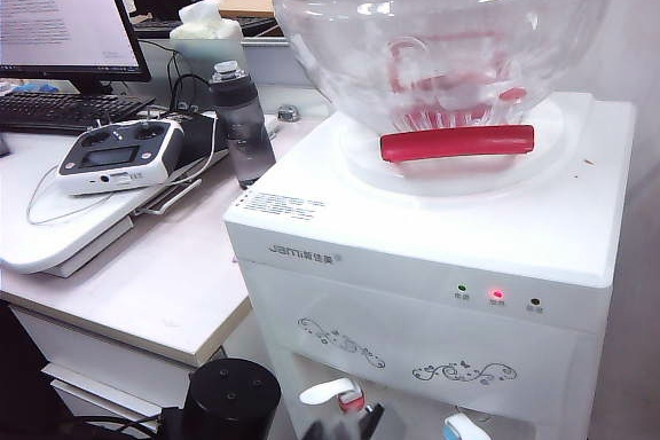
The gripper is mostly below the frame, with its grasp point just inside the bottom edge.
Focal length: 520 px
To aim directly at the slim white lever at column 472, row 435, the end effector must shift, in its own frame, down.
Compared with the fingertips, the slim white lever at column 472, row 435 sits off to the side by 8.4 cm to the right.
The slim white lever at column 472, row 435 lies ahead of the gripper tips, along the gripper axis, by 20.6 cm.
